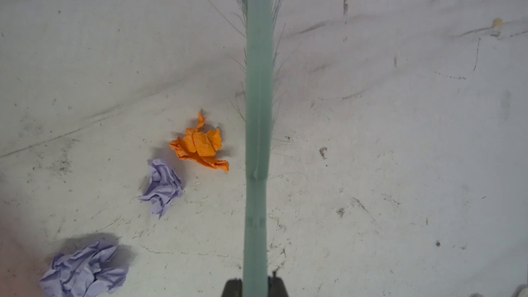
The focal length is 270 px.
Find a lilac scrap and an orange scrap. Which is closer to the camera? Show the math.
Lilac scrap: at (76, 279), depth ≈ 18.2 cm
Orange scrap: at (197, 147), depth ≈ 21.4 cm
Depths: 18.2 < 21.4
Closer to the camera: lilac scrap
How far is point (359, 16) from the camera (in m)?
0.264
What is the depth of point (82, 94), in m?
0.202
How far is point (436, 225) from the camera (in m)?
0.279
